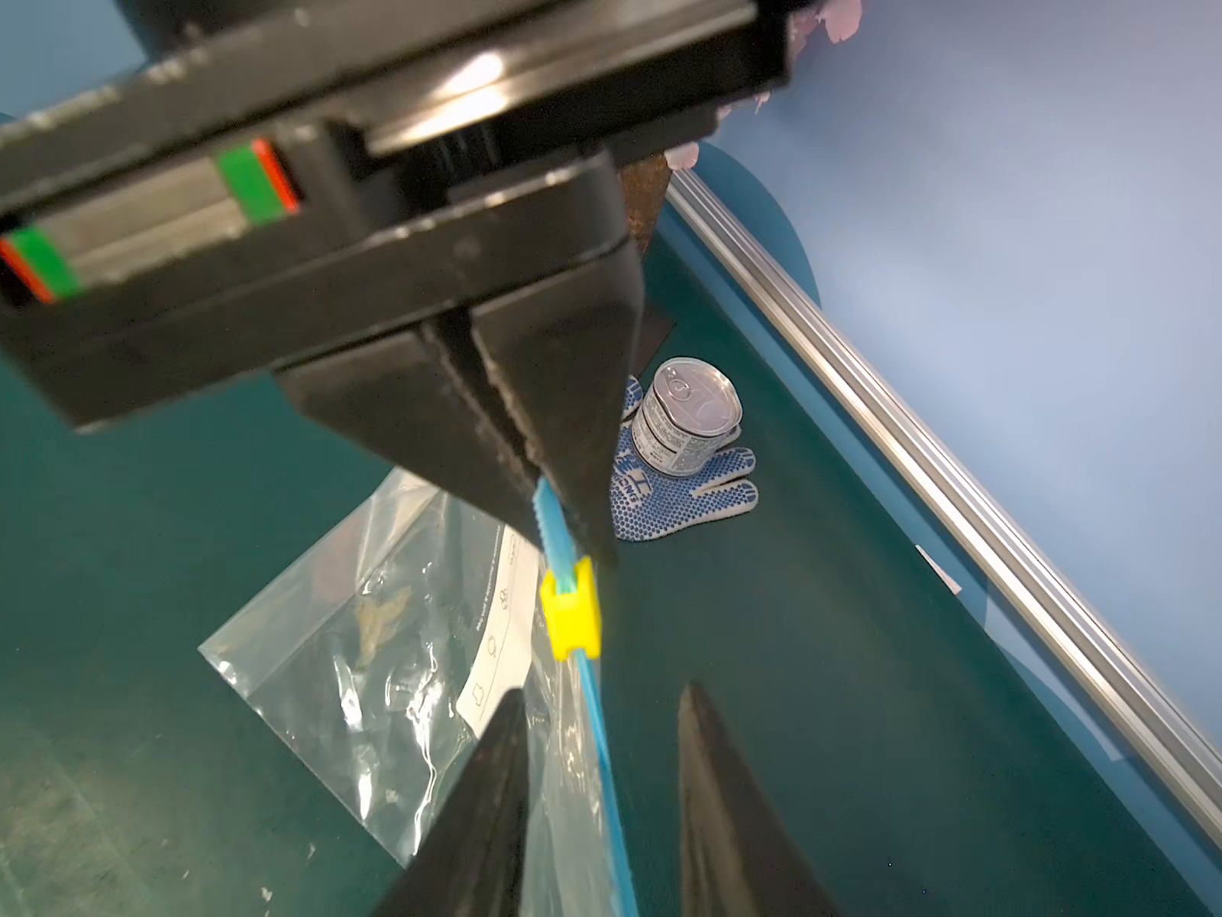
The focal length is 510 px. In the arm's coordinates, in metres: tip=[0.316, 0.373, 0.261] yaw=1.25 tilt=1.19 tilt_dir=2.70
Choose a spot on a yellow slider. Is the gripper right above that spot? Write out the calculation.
Yellow slider: pixel (570, 620)
Spot straight below the gripper: (467, 839)
Error right in the image ≈ -0.008 m, after correcting for the viewing angle (in raw pixels, the point is right of the landing spot)
Error up in the image ≈ 0.012 m
Image right, in the arm's axes = (cos(yaw), sin(yaw)) = (cos(1.25), sin(1.25)) = (0.315, 0.949)
Image up, in the arm's axes = (-sin(yaw), cos(yaw)) = (-0.949, 0.315)
Move = error right × image right + error up × image up = -0.008 × (0.315, 0.949) + 0.012 × (-0.949, 0.315) = (-0.014, -0.004) m
New position = tip + move = (0.316, 0.373) + (-0.014, -0.004) = (0.302, 0.369) m
Distance to move = √((-0.014)² + (-0.004)²) = 0.015 m
Lined up (within 0.02 m)? 0.015 < 0.02, so yes
